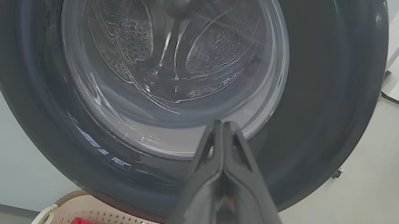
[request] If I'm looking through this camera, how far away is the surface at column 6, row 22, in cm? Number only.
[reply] 33.5
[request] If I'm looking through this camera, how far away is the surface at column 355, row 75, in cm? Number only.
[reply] 27.2
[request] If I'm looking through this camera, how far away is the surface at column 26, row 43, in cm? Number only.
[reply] 35.4
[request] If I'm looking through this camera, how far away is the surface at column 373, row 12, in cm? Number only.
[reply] 24.5
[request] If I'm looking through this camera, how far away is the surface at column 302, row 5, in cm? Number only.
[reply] 28.2
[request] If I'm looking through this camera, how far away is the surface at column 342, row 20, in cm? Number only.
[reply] 26.3
